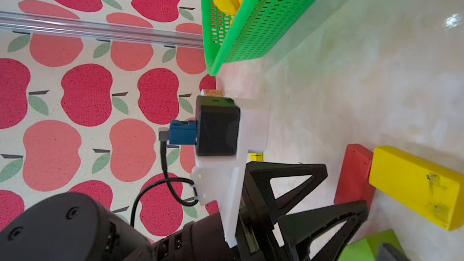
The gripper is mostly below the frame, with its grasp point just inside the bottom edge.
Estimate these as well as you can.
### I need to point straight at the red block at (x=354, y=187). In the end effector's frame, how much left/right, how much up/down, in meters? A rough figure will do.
In the gripper's own frame, pointing the fingers straight at the red block at (x=354, y=187) calls for a shift of 0.08 meters to the right and 0.05 meters down.

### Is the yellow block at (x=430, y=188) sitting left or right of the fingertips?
To center on the yellow block at (x=430, y=188), the arm must translate right.

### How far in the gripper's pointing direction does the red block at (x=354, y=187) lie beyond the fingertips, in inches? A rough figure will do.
Measured along the approach axis, the fingertips are short of the red block at (x=354, y=187) by 4 inches.

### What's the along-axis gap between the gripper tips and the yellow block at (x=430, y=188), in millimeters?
Looking down the gripper's axis, the fingertips are behind the yellow block at (x=430, y=188) by 53 millimeters.

